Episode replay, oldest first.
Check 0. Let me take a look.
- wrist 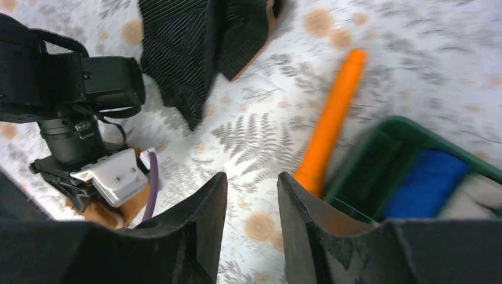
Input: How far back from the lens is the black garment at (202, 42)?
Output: 0.366 meters
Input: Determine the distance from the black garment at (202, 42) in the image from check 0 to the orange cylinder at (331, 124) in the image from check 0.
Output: 0.216 meters
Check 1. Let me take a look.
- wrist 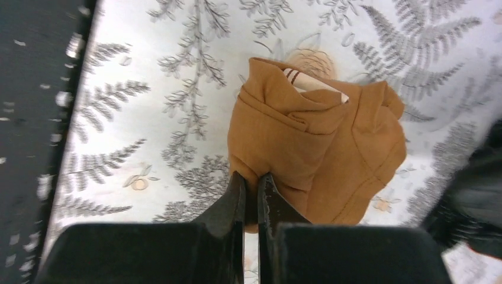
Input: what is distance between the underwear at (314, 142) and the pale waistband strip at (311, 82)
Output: 0.027 meters
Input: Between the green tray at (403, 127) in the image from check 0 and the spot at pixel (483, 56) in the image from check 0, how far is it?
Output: 0.175 meters
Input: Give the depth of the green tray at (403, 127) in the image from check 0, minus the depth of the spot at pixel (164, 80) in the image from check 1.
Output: 0.163 meters
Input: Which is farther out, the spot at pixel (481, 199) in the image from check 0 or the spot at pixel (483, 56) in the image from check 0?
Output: The spot at pixel (483, 56) in the image from check 0
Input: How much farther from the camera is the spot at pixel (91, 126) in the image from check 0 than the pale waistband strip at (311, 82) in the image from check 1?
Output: 0.189 meters
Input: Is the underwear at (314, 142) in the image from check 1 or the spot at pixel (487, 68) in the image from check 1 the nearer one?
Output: The underwear at (314, 142) in the image from check 1
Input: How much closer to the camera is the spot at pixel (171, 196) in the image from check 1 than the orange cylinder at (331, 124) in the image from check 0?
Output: 0.183 meters
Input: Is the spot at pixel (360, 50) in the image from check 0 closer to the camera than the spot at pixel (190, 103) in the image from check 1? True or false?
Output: False
